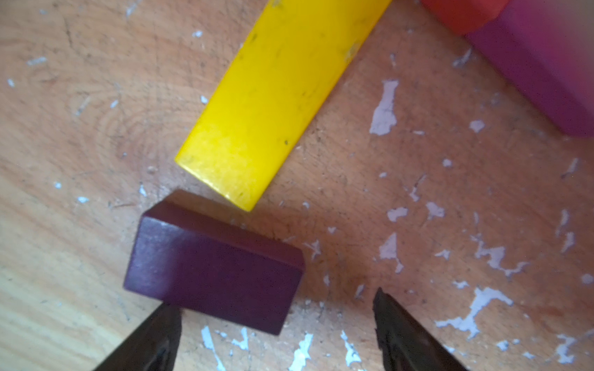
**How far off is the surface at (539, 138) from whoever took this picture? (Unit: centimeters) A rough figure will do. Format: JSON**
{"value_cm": 10}

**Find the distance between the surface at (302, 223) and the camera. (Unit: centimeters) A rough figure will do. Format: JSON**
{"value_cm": 10}

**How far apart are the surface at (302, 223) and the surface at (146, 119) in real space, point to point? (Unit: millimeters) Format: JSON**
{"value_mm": 71}

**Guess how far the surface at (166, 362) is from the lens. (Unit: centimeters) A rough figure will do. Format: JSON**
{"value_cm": 8}

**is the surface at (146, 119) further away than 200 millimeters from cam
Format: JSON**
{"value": false}

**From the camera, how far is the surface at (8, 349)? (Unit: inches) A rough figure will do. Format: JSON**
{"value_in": 4}

